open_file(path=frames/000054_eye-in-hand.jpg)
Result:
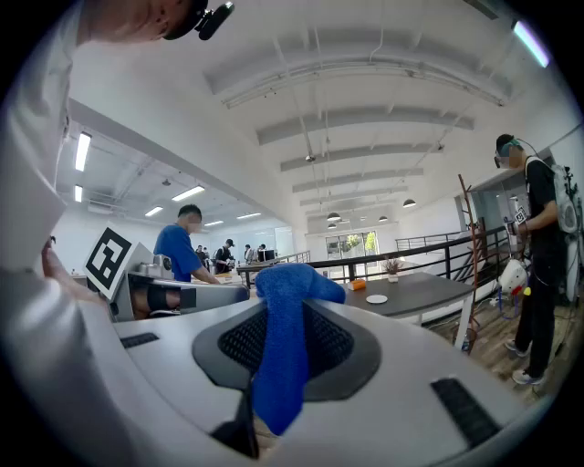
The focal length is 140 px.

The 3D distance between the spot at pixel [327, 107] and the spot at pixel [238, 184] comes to 7.1 feet.
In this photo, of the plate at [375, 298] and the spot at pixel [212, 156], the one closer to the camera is the plate at [375, 298].
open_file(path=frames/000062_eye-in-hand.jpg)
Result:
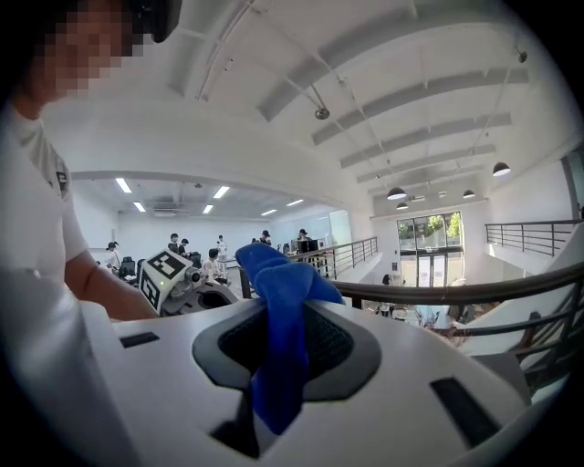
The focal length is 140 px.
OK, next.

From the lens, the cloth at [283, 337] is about 0.3 feet away.
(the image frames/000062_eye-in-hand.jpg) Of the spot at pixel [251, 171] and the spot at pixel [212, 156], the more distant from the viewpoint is the spot at pixel [251, 171].
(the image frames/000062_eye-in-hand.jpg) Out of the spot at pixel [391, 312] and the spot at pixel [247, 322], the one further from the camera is the spot at pixel [391, 312].
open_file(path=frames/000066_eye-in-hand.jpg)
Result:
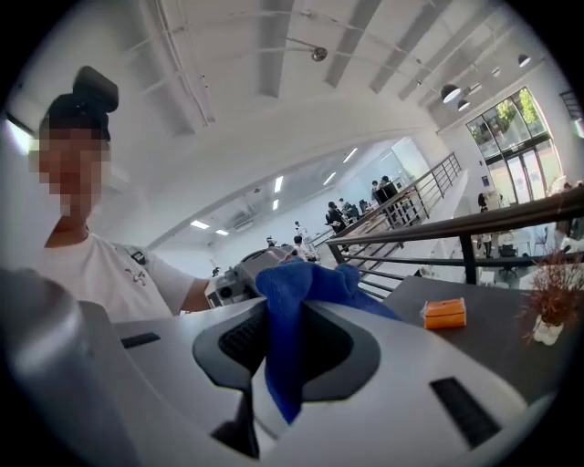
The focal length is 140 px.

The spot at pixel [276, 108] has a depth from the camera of 6.3 feet.
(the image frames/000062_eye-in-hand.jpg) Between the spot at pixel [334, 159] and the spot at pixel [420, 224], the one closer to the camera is the spot at pixel [334, 159].
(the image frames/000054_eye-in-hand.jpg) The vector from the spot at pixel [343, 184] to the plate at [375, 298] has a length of 15.9 feet.
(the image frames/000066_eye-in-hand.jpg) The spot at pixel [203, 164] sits 5.4 feet from the camera.
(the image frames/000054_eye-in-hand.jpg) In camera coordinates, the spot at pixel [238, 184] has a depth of 6.8 feet.
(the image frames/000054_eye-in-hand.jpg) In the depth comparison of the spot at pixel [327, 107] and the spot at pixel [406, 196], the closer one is the spot at pixel [327, 107].
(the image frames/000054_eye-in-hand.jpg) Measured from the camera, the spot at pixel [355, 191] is 18.9 feet away.
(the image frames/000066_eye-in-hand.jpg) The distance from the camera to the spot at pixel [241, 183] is 5.7 feet.
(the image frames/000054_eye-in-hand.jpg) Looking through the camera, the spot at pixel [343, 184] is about 16.2 feet away.
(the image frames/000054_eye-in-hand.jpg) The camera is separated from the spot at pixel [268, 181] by 10.9 feet.
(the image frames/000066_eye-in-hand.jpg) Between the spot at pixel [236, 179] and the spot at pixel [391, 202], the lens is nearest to the spot at pixel [236, 179].
